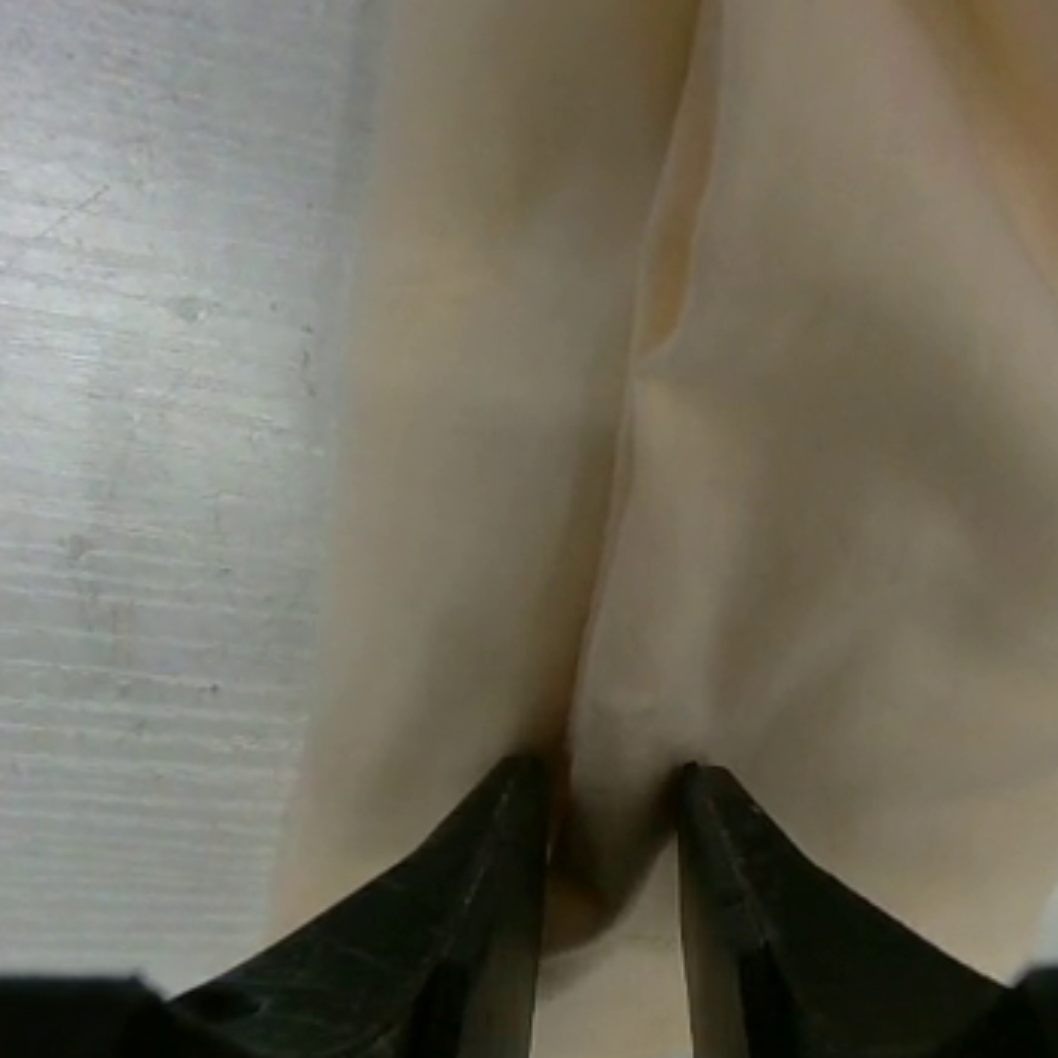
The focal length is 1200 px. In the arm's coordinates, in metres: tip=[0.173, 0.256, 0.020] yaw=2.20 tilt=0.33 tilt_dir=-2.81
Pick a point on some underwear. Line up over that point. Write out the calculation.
Underwear: pixel (864, 351)
Going straight down, the gripper lands at: (586, 742)
Gap right in the picture ≈ 0.032 m
Gap up in the picture ≈ 0.049 m
Picture right, in the arm's axes = (cos(yaw), sin(yaw)) = (cos(2.20), sin(2.20)) = (-0.589, 0.808)
Picture up, in the arm's axes = (-sin(yaw), cos(yaw)) = (-0.808, -0.589)
Move = gap right * picture right + gap up * picture up = 0.032 * (-0.589, 0.808) + 0.049 * (-0.808, -0.589) = (-0.058, -0.003) m
New position = tip + move = (0.173, 0.256) + (-0.058, -0.003) = (0.115, 0.253) m
Length of the move = sqrt((-0.058)^2 + (-0.003)^2) = 0.058 m
Lined up before the move (within 0.02 m)? 0.058 >= 0.02, so no
